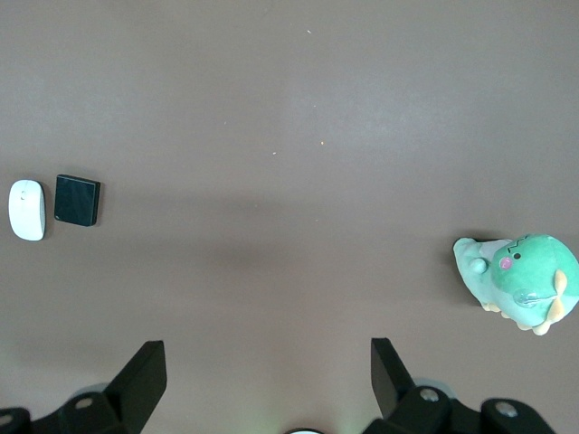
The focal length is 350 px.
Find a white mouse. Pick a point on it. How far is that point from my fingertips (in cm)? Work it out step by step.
Where the fingertips would meet: pixel (268, 345), depth ≈ 16.4 cm
White mouse: pixel (27, 196), depth ≈ 62.1 cm
Ahead = object depth − fingertip depth = 62.1 − 16.4 = 45.7 cm
Right of the fingertips ≈ -46.3 cm
Down from the fingertips ≈ -9.9 cm
Straight-line distance = √(ahead² + right² + down²) = √(45.7² + (-46.3)² + (-9.9)²) = 65.8 cm
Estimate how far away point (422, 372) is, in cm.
65.6
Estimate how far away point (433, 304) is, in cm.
62.9
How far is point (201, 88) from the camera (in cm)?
58.5
